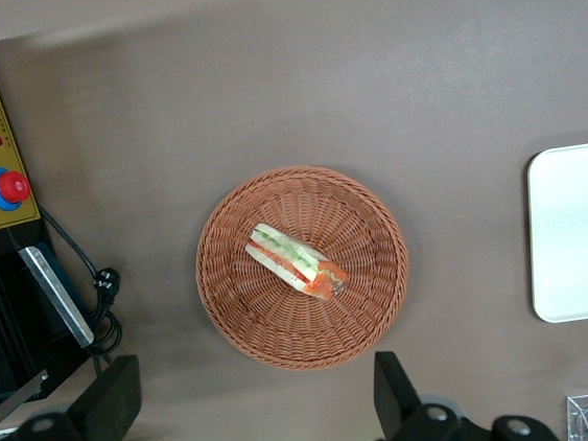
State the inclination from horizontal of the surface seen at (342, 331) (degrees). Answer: 42
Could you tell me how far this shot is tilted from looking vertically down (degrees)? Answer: 10
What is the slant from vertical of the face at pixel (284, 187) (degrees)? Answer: 35
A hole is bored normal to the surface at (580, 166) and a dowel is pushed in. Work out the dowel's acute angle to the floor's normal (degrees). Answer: 1
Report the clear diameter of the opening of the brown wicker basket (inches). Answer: 10.8
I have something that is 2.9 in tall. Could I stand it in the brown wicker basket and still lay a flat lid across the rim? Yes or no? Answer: no
